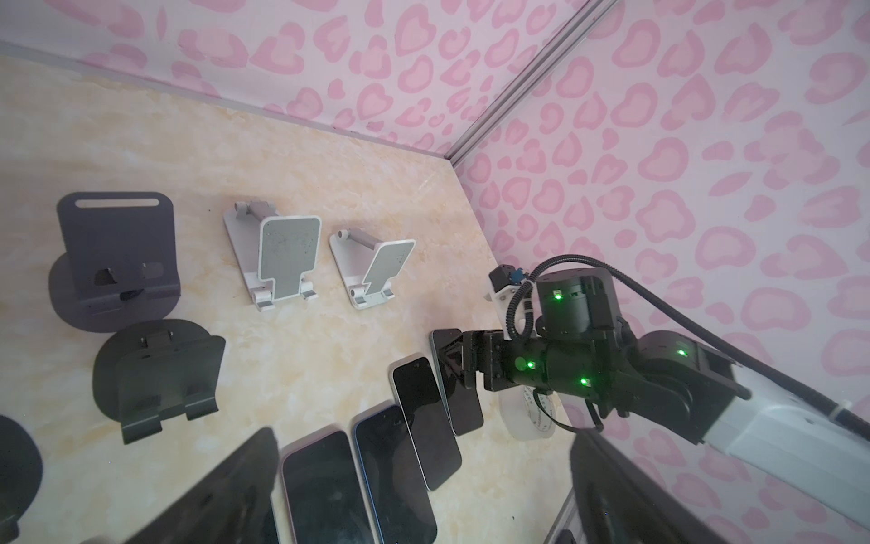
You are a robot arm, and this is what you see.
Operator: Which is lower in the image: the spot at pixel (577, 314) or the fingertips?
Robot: the fingertips
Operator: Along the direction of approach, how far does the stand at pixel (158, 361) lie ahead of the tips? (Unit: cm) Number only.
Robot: 9.3
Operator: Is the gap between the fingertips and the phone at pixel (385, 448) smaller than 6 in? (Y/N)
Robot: N
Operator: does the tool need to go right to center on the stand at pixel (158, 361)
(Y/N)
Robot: N
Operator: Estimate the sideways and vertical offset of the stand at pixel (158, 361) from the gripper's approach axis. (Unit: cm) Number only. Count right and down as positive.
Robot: (-17.7, 5.3)
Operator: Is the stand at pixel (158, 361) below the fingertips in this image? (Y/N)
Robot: N
